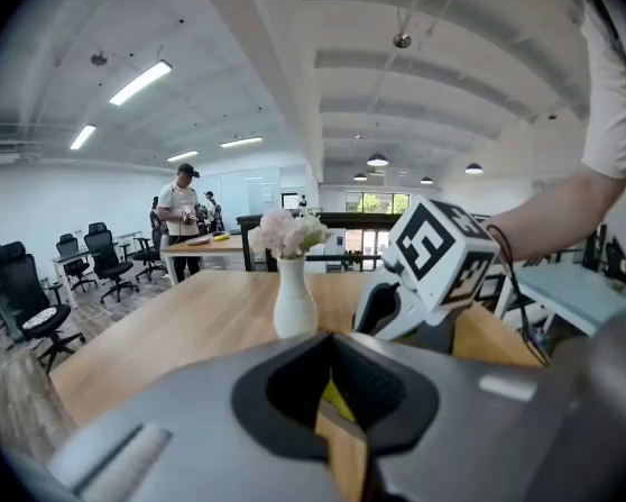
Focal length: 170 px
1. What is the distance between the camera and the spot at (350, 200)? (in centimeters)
roughly 595.2 cm
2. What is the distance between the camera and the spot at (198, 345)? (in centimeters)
roughly 35.0 cm
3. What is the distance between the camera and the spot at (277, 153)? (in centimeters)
roughly 475.4 cm
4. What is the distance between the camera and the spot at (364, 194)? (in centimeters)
roughly 586.3 cm
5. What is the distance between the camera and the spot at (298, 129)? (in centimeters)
roughly 211.4 cm
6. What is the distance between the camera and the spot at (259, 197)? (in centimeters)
roughly 517.6 cm
